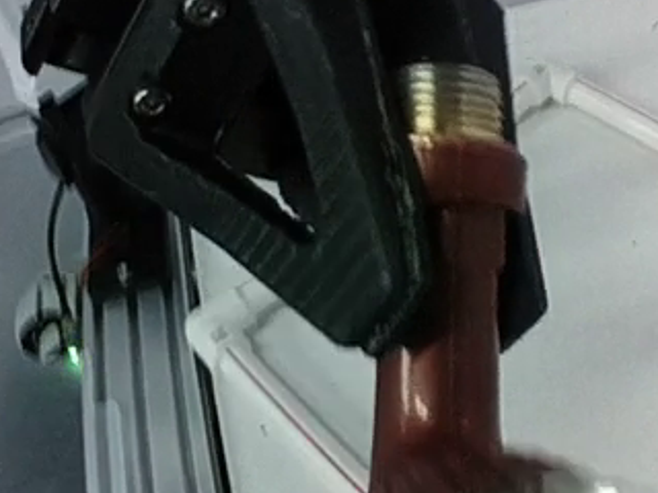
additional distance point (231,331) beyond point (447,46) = 0.374 metres
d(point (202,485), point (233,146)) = 0.348 metres
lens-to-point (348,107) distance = 0.102 metres
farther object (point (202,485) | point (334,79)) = point (202,485)
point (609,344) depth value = 0.461 metres
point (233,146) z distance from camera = 0.144 metres
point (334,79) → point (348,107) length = 0.005 metres
